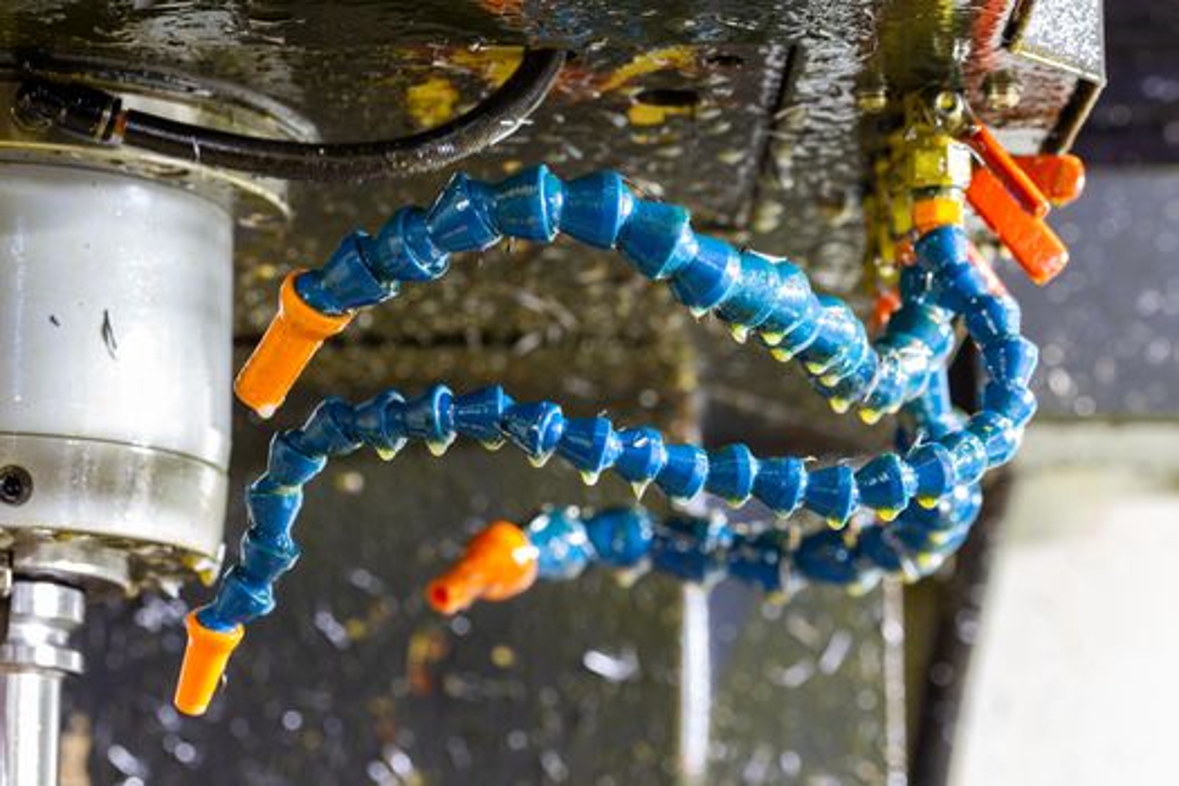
The orange plastic nozzle at (284, 351) has a width of 1.3 centimetres.
The vector from the segmented blue hose at (643, 450) to the orange plastic nozzle at (284, 351) has a length of 9.4 centimetres.
